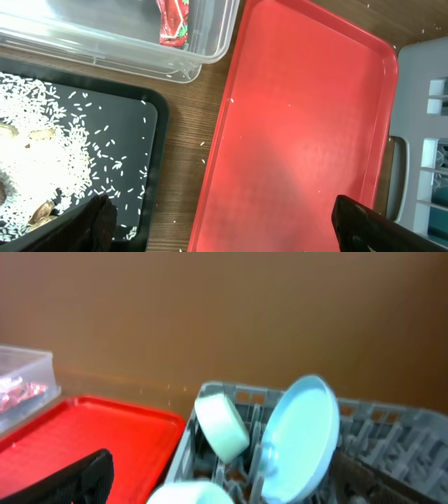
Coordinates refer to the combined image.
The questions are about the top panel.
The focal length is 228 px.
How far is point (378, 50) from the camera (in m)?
0.388
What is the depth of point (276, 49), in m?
0.323
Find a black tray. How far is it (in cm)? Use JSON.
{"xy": [158, 141], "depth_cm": 26.8}
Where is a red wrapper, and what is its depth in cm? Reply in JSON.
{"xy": [173, 22], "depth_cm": 25.7}
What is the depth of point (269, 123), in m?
0.322
